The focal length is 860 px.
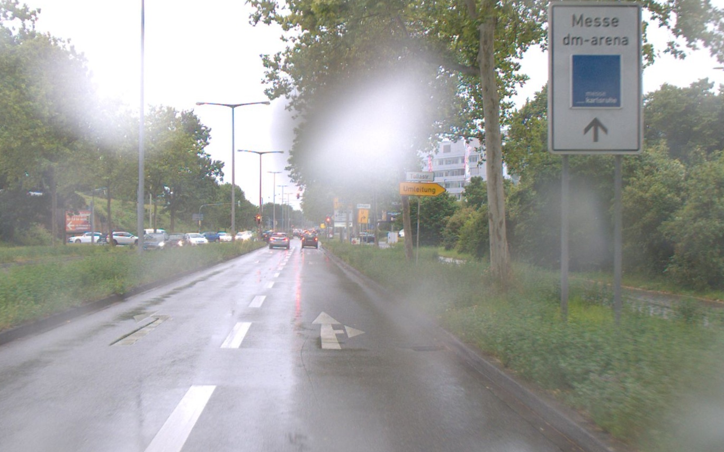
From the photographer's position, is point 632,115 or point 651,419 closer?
point 651,419

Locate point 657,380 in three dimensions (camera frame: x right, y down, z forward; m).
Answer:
(2.08, 1.04, 6.14)

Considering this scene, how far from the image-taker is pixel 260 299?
18832mm

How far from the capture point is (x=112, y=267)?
778 inches

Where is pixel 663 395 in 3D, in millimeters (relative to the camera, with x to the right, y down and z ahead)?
(2038, 1093, 5895)

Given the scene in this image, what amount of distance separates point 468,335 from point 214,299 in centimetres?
821

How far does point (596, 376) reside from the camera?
6.93m

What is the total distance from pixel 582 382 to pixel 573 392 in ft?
1.76

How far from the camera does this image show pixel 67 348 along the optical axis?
1081cm

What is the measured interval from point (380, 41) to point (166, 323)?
8675 millimetres

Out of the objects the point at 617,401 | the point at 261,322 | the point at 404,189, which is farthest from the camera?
the point at 404,189

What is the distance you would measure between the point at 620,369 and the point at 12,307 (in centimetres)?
864

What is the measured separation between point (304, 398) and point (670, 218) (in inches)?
815

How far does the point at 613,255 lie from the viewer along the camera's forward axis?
108 feet

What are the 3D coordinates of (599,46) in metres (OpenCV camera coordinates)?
(2.78, -2.01, 10.20)

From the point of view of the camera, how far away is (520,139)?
10384 millimetres

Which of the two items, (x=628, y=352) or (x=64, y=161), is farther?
(x=64, y=161)

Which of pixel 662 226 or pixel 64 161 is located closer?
pixel 662 226

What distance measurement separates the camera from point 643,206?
1071 inches

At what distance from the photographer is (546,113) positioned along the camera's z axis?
10.2 metres

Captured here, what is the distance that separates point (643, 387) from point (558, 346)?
2065 mm

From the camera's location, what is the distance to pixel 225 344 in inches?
452

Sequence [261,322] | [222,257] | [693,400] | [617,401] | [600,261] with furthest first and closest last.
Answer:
[222,257]
[600,261]
[261,322]
[617,401]
[693,400]
